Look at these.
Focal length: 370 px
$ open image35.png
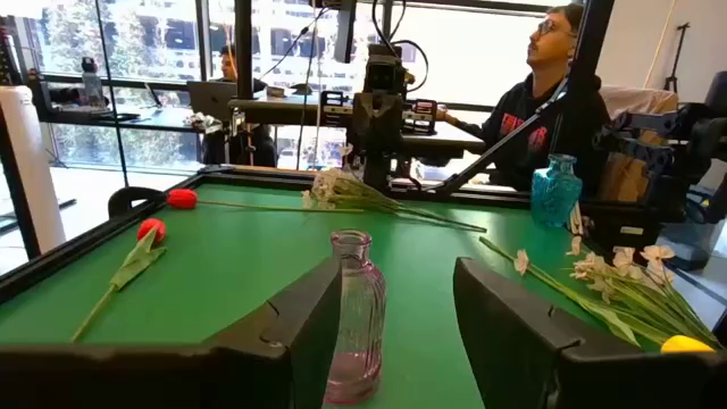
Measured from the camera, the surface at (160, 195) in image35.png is 63 cm away.
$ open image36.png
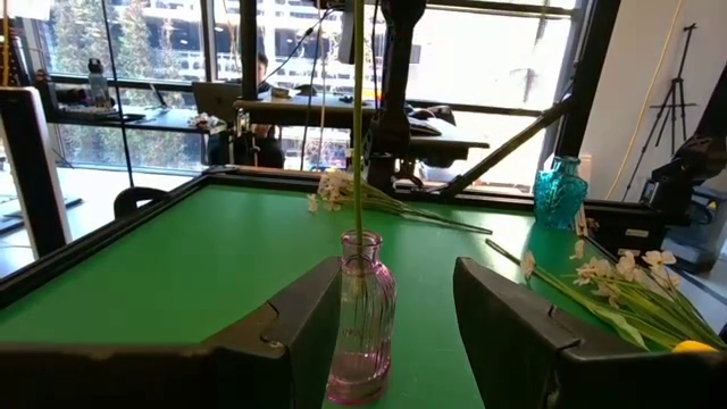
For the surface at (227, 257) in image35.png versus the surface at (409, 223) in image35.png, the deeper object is the surface at (409, 223) in image35.png.
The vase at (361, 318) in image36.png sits 24 cm from the camera.
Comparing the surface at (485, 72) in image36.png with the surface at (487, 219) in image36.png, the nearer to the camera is the surface at (487, 219) in image36.png.
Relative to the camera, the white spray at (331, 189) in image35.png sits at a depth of 69 cm.
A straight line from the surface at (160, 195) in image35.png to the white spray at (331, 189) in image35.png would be 29 cm long.
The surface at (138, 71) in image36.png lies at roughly 296 cm from the camera.
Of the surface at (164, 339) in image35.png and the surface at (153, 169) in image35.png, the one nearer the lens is the surface at (164, 339) in image35.png.
